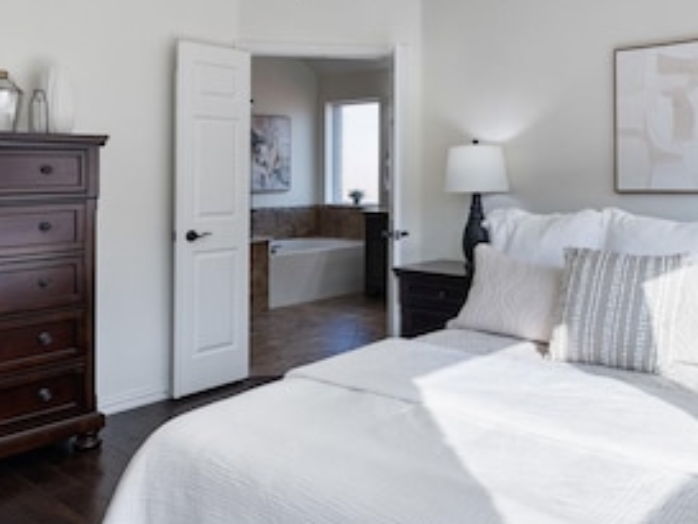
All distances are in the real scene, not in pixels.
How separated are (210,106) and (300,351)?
6.38ft

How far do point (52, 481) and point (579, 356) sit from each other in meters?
2.32

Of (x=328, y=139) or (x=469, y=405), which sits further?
(x=328, y=139)

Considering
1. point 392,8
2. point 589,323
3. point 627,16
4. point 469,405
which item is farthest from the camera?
point 392,8

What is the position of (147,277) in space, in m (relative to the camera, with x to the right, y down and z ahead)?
(-1.06, 0.05, 4.46)

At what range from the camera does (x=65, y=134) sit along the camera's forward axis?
12.0 ft

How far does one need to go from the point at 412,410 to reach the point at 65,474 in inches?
85.2

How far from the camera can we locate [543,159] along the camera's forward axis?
153 inches

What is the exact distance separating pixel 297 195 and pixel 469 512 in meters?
7.63

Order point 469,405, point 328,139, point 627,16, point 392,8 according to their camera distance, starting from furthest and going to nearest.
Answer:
point 328,139 > point 392,8 > point 627,16 > point 469,405

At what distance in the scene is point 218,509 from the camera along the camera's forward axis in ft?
6.09

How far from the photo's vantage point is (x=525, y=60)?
392cm

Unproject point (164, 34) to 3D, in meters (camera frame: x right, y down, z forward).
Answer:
(-1.01, -1.31, 4.35)

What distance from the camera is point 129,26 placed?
4.22 metres

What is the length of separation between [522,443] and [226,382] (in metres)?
3.27

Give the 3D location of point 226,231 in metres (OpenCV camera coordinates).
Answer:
(-0.68, -0.21, 4.65)

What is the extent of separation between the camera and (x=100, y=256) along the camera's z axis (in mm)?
4239

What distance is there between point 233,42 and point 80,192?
141 cm

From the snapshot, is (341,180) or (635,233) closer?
(635,233)

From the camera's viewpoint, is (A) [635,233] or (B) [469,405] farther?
(A) [635,233]

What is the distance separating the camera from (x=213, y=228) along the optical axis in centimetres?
458

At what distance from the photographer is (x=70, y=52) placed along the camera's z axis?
404 centimetres

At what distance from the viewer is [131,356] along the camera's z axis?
4.45 metres
